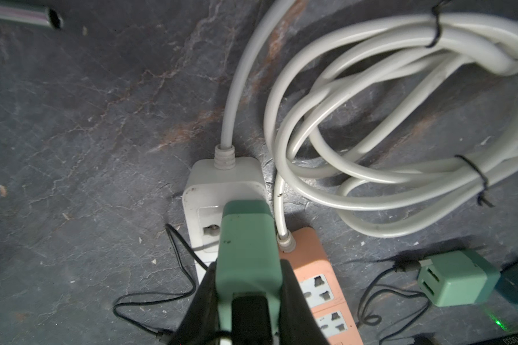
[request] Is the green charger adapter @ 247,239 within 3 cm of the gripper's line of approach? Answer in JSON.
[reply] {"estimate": true}
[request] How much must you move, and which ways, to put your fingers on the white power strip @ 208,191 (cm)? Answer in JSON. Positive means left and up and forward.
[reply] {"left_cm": 2.2, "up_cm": 2.9, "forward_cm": 2.8}
